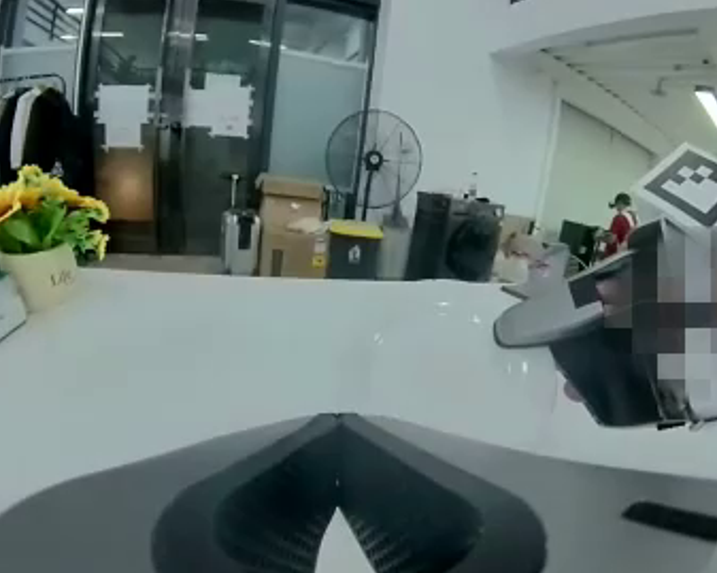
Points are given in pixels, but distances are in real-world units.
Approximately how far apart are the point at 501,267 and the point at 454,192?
872 millimetres

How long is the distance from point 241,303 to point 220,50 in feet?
9.34

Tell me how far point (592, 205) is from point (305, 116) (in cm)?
417.1

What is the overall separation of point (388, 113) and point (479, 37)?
1384 millimetres

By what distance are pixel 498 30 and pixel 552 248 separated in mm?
2329

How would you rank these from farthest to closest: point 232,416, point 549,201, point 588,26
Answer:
point 549,201, point 588,26, point 232,416

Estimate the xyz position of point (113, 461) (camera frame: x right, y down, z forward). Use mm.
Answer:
(-176, 133, 184)

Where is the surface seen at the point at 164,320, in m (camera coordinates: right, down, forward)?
(-0.248, 0.048, 0.371)

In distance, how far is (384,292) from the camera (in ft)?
1.95

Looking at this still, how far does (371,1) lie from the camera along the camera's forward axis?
237.1cm

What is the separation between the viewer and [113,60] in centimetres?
186.9

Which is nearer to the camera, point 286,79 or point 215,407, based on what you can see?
point 215,407

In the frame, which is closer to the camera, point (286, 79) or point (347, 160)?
point (286, 79)

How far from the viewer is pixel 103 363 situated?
271 millimetres

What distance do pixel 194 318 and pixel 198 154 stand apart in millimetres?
2646

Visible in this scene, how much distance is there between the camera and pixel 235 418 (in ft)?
0.84

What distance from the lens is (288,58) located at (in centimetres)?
241.7

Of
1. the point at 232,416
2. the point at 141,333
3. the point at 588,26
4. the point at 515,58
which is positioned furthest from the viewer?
the point at 515,58

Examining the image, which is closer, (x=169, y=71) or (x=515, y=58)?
(x=169, y=71)

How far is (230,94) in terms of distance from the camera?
7.719 ft

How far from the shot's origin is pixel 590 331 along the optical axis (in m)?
0.18

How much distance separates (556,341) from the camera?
19.8 centimetres

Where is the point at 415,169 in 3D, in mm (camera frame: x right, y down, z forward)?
(541, -1071, 2826)
